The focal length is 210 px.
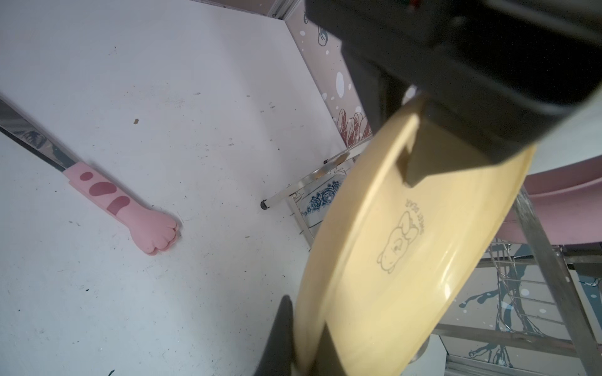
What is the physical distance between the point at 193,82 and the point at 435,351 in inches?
36.64

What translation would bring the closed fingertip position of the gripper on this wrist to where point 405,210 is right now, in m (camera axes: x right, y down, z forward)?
(0.062, -0.037, 0.028)

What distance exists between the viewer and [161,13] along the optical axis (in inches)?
14.59

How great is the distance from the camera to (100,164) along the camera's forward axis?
25.8 cm

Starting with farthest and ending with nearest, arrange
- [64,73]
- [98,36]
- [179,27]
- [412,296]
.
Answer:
[179,27], [98,36], [64,73], [412,296]

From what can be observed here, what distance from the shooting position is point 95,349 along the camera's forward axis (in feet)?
0.702

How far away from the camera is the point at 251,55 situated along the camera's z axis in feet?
1.610

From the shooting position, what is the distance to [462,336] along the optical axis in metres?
0.328

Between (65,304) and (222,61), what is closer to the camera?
(65,304)

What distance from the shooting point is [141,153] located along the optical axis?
29.0 centimetres

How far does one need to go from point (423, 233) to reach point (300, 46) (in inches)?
27.04

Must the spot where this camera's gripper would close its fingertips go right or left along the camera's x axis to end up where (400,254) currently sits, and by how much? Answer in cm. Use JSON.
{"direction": "right", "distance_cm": 6.4}

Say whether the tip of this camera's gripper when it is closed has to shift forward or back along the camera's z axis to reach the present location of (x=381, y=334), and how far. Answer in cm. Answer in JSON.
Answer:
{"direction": "forward", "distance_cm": 3.9}

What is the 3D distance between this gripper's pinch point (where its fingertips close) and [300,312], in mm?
31

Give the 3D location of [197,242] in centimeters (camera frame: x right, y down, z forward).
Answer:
(-14.7, 7.7, 30.3)

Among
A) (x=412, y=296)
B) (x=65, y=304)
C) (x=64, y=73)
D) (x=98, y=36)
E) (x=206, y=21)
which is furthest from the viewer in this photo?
(x=206, y=21)

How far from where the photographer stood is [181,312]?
0.267 meters

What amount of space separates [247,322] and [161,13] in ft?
1.666

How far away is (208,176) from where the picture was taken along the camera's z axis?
0.342m

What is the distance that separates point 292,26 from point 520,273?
89.9 cm

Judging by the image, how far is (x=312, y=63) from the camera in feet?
2.171

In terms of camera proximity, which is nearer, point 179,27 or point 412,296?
point 412,296

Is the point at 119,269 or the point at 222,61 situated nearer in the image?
the point at 119,269

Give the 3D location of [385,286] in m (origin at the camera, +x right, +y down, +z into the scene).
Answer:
(0.053, 0.059, 0.131)

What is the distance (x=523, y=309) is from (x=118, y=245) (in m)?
0.895

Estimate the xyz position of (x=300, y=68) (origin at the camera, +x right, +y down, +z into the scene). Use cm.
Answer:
(0.1, -31.5, 61.0)

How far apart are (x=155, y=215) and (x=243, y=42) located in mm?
414
